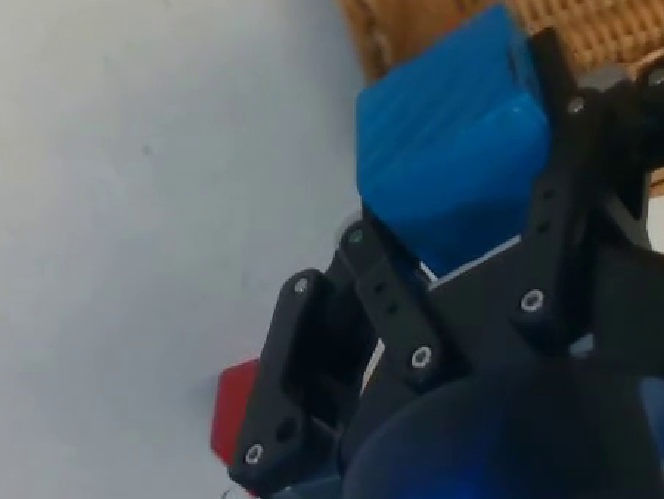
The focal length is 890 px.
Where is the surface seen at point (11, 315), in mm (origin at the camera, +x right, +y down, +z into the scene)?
(-161, 33, 460)

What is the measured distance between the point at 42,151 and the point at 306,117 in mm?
117

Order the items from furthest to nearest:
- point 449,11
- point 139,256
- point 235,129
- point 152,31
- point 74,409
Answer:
point 74,409, point 139,256, point 235,129, point 152,31, point 449,11

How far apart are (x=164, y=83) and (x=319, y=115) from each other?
0.216ft

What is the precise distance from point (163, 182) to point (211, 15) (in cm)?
8.5

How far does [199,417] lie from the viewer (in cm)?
51.0

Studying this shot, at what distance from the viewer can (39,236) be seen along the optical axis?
42.9 centimetres

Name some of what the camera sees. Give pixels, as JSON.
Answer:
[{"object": "red cube", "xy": [235, 414]}, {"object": "blue cube", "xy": [450, 157]}]

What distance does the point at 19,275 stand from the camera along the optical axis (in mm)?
444

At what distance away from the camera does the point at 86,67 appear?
373mm

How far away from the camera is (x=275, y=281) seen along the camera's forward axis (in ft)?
1.46

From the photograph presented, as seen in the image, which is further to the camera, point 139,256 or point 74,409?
point 74,409

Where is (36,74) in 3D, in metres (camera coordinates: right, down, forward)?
(-0.121, -0.072, 0.375)

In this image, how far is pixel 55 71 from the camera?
0.37 m

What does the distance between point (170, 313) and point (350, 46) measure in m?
0.17

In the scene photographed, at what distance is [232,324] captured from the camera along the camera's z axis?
18.29 inches

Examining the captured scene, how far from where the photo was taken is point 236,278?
44.5 cm

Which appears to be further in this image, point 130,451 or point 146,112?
point 130,451
